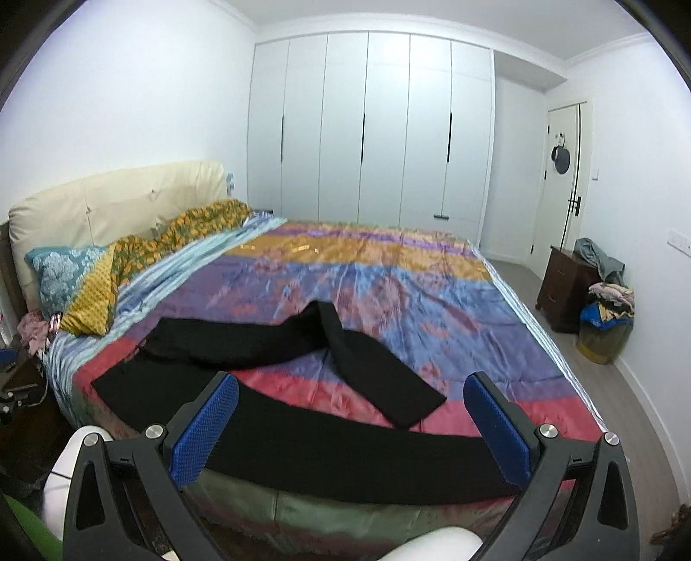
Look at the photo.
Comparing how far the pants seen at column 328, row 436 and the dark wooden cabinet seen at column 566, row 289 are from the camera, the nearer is the pants.
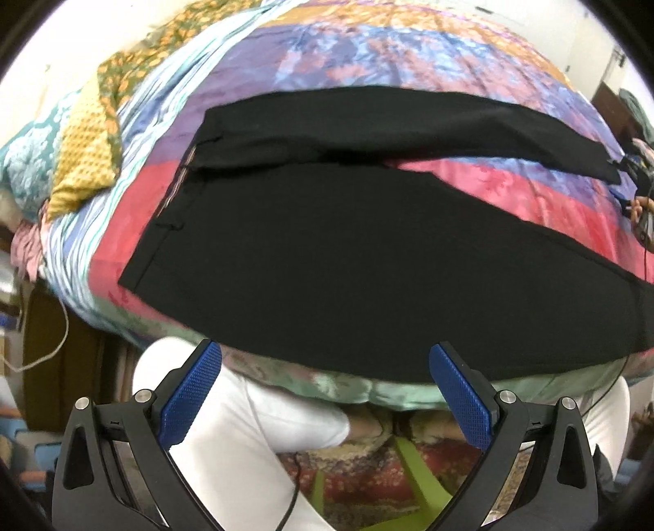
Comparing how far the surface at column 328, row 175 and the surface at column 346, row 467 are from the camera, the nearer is the surface at column 328, row 175.
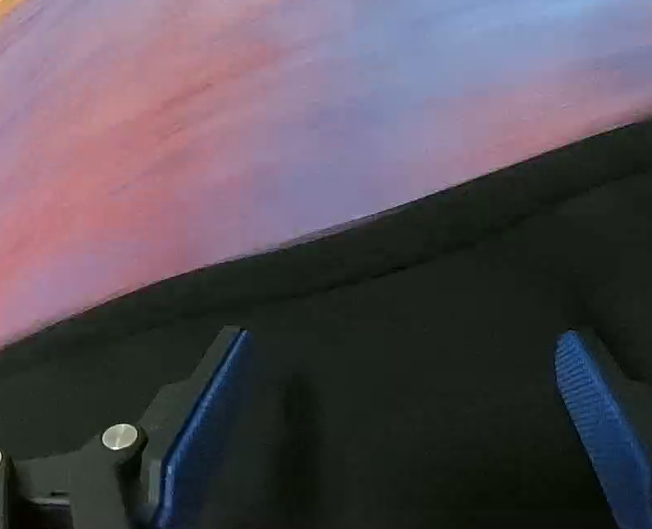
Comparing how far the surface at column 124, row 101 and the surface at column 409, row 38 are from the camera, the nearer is the surface at column 409, row 38.
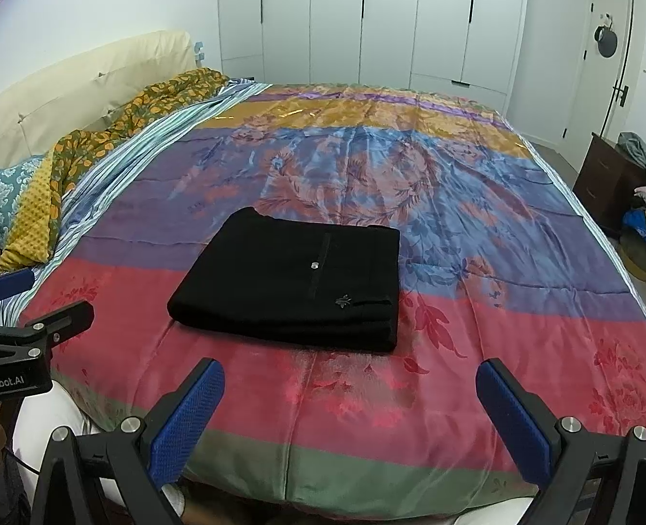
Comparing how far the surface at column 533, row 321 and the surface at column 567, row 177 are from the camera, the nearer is the surface at column 533, row 321.
